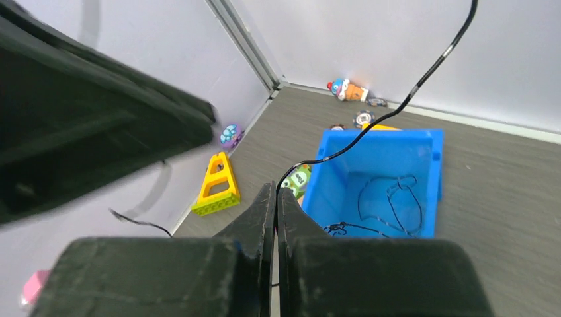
lens-to-surface at x=154, y=276 distance: 0.031m
depth to the surface at x=342, y=117: 0.557m
distance between the surface at x=403, y=261 and the surface at x=183, y=174: 0.657m
straight-line distance the surface at x=154, y=276 to the surface at x=217, y=57: 0.642m
line length the surface at x=425, y=133 to the surface at x=342, y=117: 0.230m
closer to viewer the surface at x=403, y=261 vs the surface at x=217, y=57: The surface at x=403, y=261
